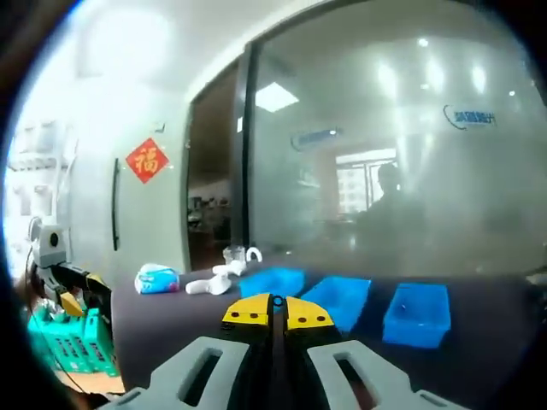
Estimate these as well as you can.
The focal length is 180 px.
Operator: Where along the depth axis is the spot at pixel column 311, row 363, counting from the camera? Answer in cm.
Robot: Around 4.6cm.
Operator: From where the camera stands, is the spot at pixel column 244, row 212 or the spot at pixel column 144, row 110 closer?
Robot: The spot at pixel column 244, row 212.
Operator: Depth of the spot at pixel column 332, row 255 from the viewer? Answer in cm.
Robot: Around 66.0cm.
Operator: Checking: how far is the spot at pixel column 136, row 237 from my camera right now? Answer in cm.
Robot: Around 121.5cm.
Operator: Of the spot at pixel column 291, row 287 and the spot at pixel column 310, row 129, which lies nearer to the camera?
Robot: The spot at pixel column 291, row 287.
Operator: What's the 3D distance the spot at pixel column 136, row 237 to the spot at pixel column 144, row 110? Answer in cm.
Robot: Around 122.5cm.
